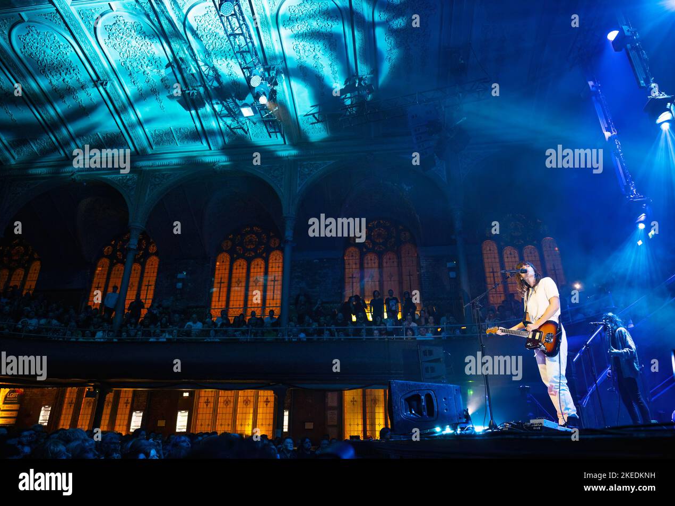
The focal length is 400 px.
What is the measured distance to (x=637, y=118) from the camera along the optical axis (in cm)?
1144

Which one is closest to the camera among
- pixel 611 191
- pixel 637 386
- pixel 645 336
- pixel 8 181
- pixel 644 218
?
pixel 637 386

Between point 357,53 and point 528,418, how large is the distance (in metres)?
11.5

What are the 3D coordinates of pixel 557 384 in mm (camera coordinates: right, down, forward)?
(2428, 1456, 4367)

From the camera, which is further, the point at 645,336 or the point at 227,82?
the point at 227,82

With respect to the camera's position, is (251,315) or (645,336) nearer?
(645,336)

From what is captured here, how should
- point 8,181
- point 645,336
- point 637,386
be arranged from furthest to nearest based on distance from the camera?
1. point 8,181
2. point 645,336
3. point 637,386

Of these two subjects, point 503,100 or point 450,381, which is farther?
point 503,100

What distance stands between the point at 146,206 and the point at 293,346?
7.99 meters

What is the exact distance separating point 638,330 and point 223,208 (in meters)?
14.9

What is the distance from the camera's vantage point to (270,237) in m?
17.9

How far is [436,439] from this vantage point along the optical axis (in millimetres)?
3003

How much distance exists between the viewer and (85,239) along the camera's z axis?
17856 mm

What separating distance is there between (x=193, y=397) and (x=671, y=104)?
16.5 meters

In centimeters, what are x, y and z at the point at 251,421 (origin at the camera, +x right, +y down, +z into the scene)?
(-319, 624, 1458)

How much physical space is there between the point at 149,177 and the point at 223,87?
484 centimetres

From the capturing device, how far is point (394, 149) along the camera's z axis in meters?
14.3

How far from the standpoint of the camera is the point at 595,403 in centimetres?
878

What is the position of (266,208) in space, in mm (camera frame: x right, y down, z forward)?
(-3043, -1908, 16807)

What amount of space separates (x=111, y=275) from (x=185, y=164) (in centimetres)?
664

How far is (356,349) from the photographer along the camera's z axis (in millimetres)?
11454

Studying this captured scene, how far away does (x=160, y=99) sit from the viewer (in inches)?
565

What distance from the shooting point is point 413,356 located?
11.0 metres
